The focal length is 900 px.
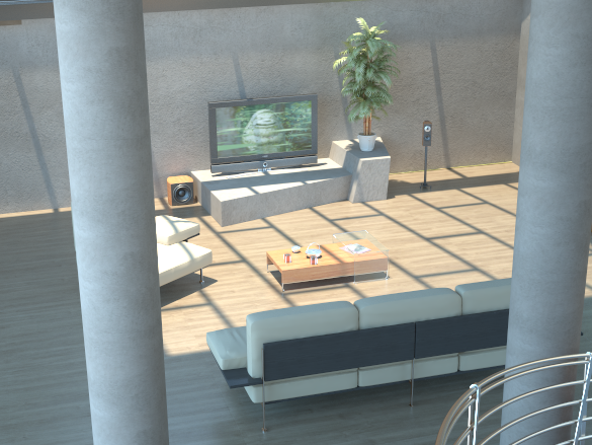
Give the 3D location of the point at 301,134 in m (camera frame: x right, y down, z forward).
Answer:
(0.07, -1.26, 12.83)

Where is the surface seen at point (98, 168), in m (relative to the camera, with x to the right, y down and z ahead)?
(-0.86, -0.23, 3.87)

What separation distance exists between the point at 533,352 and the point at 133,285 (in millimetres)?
2254

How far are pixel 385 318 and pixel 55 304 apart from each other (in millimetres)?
3916

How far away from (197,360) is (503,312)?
8.91 feet

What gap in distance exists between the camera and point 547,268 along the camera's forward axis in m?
4.80

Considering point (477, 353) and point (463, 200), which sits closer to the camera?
point (477, 353)

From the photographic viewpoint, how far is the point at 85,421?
7129 mm

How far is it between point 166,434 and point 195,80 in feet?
28.3

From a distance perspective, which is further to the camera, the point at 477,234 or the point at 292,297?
the point at 477,234

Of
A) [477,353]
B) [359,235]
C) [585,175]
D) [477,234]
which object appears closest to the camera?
[585,175]

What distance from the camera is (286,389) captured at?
23.1 ft

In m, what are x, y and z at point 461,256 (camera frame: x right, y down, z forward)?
(1.91, 0.40, 10.57)

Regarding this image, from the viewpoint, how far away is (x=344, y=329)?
7.02m

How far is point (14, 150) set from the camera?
12.0m

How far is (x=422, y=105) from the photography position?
45.1 ft

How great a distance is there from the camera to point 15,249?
428 inches

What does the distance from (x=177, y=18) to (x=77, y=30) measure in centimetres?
875

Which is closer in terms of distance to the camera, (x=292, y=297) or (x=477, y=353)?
(x=477, y=353)

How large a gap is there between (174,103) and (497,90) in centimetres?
504

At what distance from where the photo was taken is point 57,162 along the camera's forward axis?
1226cm

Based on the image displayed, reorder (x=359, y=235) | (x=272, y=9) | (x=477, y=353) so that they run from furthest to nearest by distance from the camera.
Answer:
1. (x=272, y=9)
2. (x=359, y=235)
3. (x=477, y=353)

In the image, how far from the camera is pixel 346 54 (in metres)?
13.1
